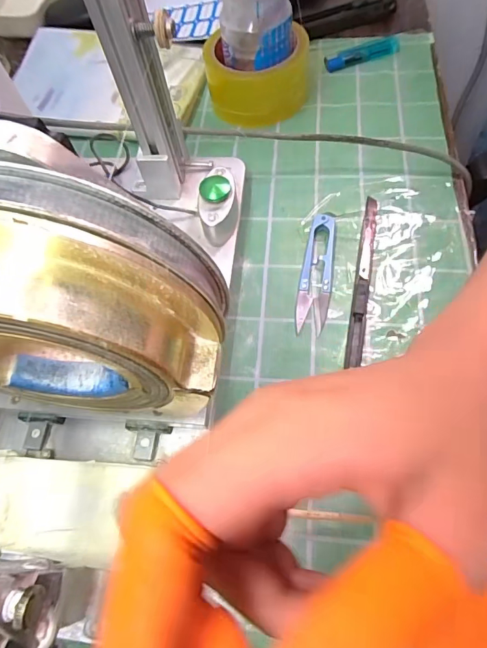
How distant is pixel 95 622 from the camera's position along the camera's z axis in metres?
0.22

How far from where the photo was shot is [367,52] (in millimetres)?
439

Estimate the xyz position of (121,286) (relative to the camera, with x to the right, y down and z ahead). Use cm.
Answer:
(-3.7, -1.1, 12.9)

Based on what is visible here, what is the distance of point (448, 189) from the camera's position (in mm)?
361

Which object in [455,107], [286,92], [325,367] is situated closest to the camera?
[325,367]

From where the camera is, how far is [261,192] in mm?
377

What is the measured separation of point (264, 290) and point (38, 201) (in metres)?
0.23

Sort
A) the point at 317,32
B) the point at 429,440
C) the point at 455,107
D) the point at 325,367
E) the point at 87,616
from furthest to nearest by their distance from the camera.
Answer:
the point at 455,107
the point at 317,32
the point at 325,367
the point at 87,616
the point at 429,440

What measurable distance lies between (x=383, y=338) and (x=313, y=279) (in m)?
0.07

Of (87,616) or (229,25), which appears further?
(229,25)

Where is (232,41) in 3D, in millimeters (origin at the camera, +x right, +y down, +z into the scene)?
(-10, -247, 371)

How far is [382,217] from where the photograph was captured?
34.9cm

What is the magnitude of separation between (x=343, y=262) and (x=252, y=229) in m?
0.08

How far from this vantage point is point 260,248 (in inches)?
13.78

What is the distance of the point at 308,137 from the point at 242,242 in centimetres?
11.0

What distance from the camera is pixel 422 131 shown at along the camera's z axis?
39.0cm

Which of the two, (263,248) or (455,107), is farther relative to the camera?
(455,107)

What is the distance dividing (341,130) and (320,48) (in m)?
0.13

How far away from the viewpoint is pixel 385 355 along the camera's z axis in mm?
297

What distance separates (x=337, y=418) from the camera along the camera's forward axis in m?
0.11

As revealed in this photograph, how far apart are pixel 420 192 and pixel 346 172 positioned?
0.07 m

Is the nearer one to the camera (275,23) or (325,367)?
(325,367)

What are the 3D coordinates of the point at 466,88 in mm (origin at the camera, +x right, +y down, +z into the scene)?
(314, -331, 597)
